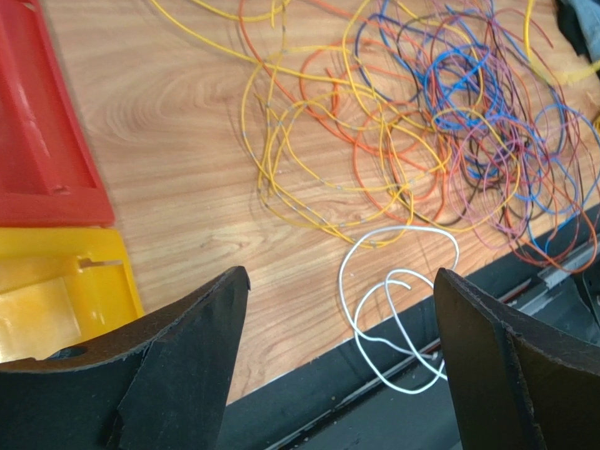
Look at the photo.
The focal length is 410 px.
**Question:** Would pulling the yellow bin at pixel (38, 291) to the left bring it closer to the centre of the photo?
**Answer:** No.

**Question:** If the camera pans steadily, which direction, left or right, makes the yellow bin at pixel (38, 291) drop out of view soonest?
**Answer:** Right.

